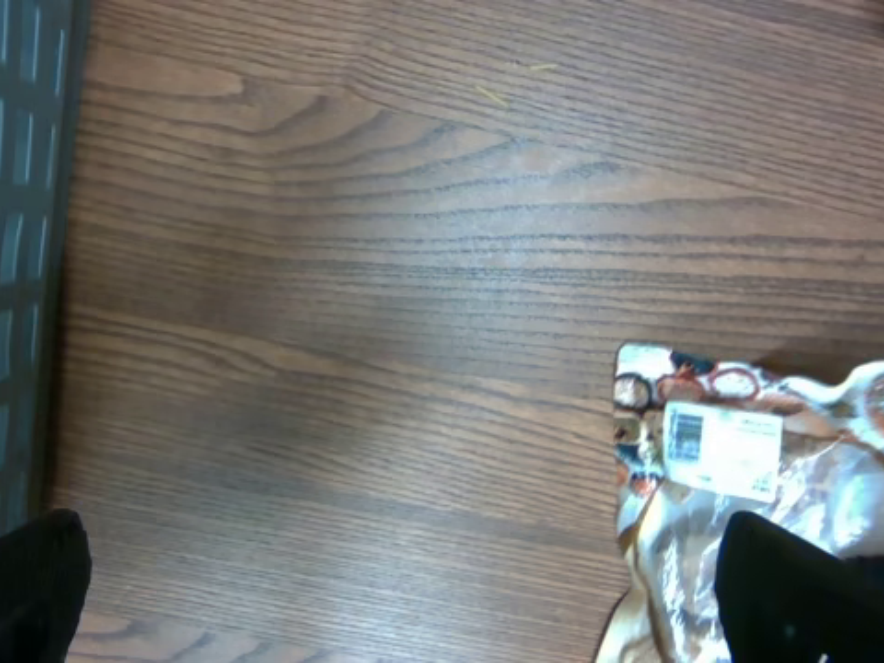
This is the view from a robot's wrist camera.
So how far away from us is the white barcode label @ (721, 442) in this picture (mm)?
~310 millimeters

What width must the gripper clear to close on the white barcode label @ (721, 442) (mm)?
~59 millimeters

